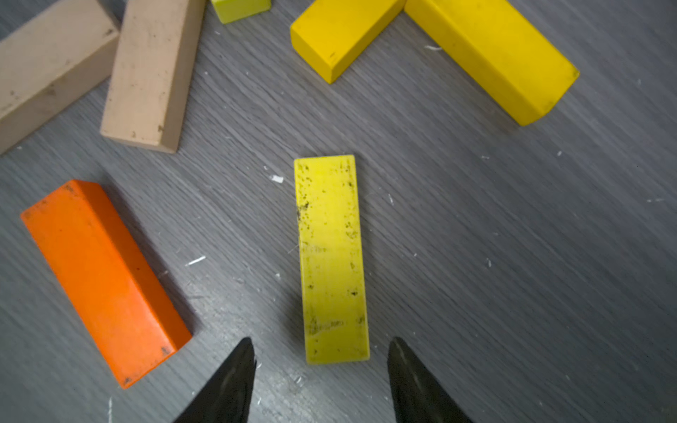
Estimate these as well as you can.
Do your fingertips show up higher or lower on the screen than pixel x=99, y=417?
higher
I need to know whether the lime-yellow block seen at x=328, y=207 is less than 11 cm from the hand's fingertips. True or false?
true
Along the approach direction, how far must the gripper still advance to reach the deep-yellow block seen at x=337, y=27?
7.9 cm
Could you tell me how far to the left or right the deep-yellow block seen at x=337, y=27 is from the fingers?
right 0.3 cm
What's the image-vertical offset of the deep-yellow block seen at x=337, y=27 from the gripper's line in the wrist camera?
up 11.2 cm
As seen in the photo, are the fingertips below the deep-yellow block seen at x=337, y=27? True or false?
true
